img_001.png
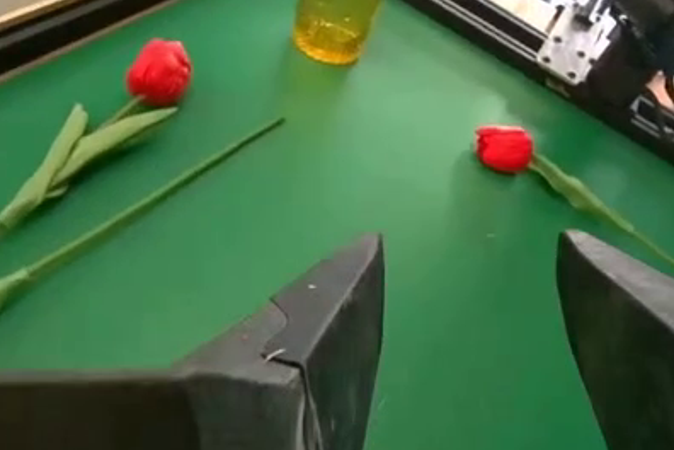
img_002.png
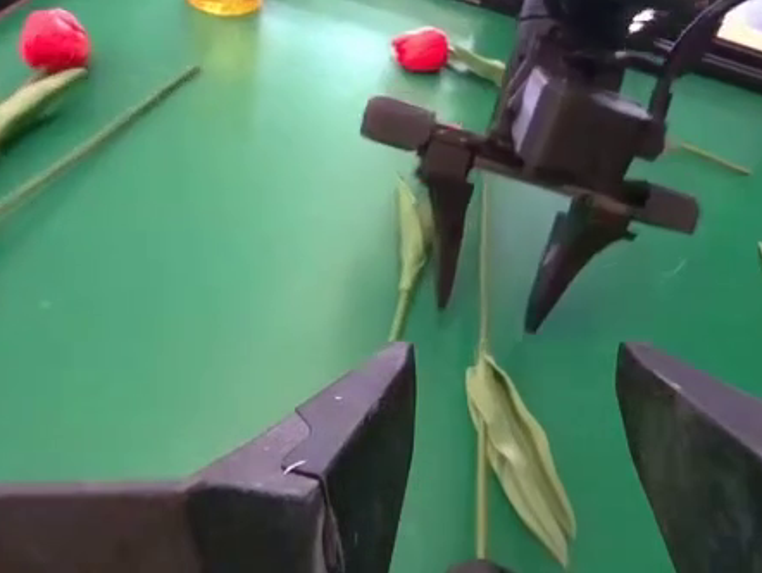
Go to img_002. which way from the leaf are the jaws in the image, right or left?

left

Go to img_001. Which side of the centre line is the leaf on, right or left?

left

